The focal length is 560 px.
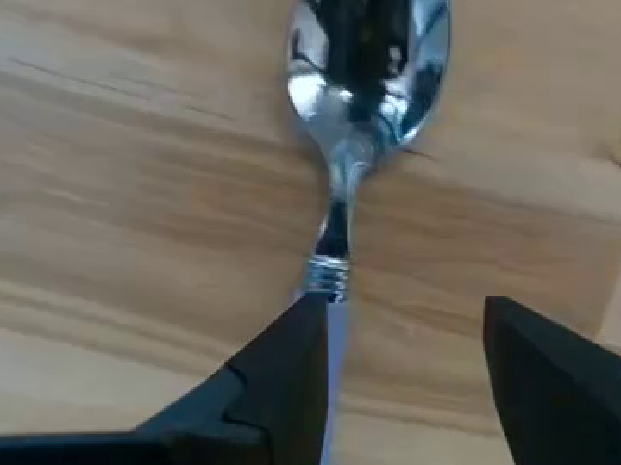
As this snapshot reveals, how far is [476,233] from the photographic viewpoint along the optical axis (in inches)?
5.35

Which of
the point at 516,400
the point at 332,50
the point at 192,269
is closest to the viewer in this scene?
the point at 516,400

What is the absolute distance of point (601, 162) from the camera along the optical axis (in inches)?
5.14

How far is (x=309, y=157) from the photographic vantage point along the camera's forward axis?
0.439ft

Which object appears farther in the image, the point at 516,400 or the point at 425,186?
the point at 425,186

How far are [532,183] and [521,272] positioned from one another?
0.02m

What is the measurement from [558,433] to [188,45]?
0.357 ft

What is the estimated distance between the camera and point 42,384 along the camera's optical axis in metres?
0.15

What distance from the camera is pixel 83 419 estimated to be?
0.493 feet

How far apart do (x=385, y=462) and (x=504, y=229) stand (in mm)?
70

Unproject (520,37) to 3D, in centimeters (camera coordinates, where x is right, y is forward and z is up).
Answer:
(4.9, 12.6, 4.6)

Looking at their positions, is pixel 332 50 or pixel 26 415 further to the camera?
pixel 26 415

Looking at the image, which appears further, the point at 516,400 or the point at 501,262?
the point at 501,262

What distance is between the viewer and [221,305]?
0.14 meters

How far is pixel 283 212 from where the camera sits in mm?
137

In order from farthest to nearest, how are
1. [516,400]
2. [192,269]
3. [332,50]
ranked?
[192,269], [332,50], [516,400]

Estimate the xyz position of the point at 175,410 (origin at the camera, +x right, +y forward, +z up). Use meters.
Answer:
(-0.015, 0.065, -0.020)

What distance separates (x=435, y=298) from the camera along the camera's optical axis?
0.458 feet

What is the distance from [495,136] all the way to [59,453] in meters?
0.12

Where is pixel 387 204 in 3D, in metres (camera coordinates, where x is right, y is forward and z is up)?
(0.019, 0.135, 0.007)

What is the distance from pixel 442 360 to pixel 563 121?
0.07 meters

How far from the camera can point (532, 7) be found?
0.12 metres

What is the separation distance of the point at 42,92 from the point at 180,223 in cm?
4.3
